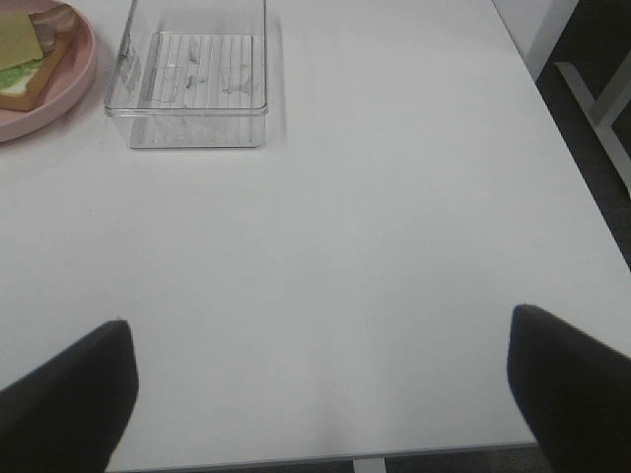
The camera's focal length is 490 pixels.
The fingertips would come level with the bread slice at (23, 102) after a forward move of 35.4 centimetres.
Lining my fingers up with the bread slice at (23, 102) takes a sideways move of 25.2 centimetres left.
